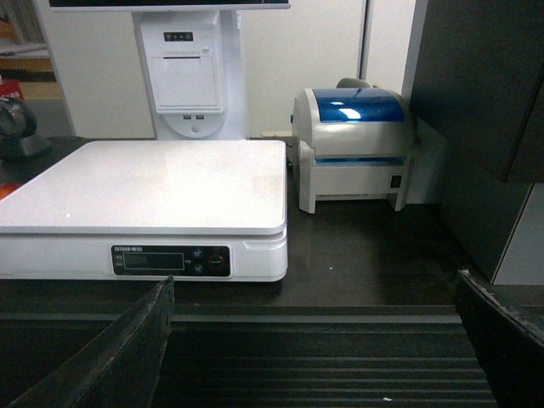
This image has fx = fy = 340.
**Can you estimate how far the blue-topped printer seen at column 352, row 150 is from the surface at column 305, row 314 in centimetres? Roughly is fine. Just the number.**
24

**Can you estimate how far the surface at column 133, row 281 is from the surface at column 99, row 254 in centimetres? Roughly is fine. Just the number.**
5

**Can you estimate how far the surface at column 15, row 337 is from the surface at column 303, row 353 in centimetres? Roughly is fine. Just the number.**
33

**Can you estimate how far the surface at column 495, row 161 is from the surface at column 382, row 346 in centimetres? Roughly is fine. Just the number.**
24

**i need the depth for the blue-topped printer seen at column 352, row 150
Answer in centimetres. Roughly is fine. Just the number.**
50

